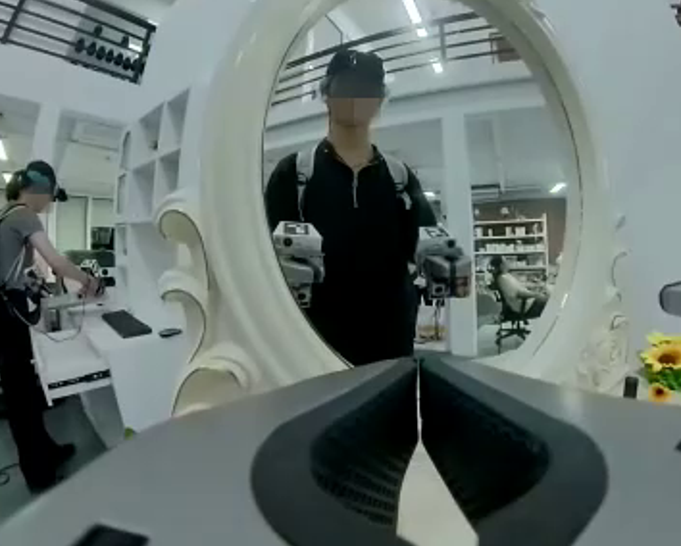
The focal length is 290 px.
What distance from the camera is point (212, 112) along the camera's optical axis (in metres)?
0.221

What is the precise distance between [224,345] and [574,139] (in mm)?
537

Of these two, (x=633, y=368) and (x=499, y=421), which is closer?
(x=499, y=421)

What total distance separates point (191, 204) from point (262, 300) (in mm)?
95

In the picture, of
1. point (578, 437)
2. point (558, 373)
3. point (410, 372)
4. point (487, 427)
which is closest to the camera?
point (578, 437)

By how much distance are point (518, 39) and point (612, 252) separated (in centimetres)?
38.7

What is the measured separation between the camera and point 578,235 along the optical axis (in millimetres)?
347

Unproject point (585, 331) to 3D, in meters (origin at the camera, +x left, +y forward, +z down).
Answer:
(-0.351, 0.334, 0.103)

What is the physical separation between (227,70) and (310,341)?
24.7 centimetres

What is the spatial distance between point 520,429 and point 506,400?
13 mm

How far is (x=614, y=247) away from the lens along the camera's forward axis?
0.330m

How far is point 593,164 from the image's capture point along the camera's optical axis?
0.312 m

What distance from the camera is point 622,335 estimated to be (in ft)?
1.155

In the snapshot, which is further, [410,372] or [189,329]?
[189,329]

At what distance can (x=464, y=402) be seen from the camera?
0.083 m

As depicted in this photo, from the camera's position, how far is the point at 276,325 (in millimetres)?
249

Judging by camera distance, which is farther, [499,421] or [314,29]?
[314,29]

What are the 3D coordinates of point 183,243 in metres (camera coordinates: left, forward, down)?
(0.128, 0.235, -0.021)

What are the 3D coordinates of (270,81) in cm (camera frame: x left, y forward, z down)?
(7.6, 24.6, -17.8)

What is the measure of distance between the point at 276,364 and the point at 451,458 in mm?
183

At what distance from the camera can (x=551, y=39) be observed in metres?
0.271

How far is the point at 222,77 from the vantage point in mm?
218

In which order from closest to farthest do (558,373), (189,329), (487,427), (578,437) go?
(578,437) < (487,427) < (189,329) < (558,373)
